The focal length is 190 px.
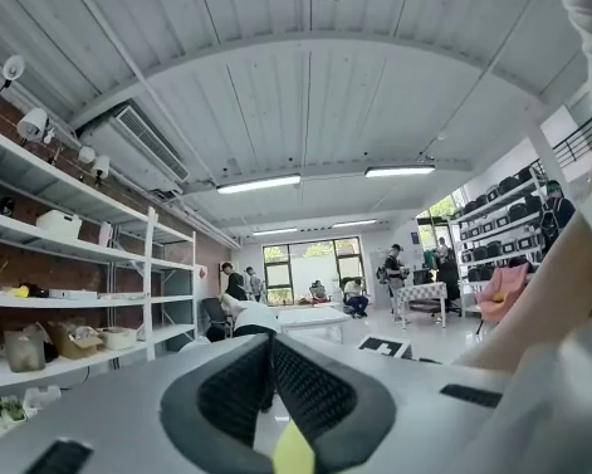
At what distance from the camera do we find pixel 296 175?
2.484 m

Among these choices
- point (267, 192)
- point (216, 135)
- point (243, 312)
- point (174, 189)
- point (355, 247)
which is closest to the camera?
point (243, 312)

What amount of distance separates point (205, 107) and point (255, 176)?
134.7 centimetres

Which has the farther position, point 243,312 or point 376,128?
point 376,128

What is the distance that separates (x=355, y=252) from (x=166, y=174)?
15.821 feet

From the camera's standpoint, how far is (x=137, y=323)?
1.763m

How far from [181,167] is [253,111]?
1112 millimetres

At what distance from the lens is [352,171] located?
9.435 ft

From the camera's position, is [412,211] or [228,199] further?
[412,211]

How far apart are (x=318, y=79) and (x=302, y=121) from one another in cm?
53.5

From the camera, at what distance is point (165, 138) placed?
176.9cm

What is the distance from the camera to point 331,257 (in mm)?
5391

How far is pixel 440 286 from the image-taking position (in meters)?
2.843

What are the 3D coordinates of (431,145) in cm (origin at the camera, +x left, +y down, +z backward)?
(-209.1, -138.7, -249.7)

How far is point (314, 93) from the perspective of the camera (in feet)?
5.479

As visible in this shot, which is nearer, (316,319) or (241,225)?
(316,319)

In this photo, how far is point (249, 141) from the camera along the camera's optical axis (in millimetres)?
2184

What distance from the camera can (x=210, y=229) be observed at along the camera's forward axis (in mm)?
3914

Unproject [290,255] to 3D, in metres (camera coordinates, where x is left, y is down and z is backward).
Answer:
(0.136, 0.536, -5.392)

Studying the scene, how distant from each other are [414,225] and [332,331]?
4988 millimetres

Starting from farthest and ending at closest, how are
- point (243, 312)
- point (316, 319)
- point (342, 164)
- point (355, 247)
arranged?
point (355, 247) > point (342, 164) > point (316, 319) > point (243, 312)

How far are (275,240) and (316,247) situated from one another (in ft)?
3.785

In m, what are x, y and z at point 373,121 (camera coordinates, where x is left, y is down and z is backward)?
(-0.977, -1.404, -2.095)
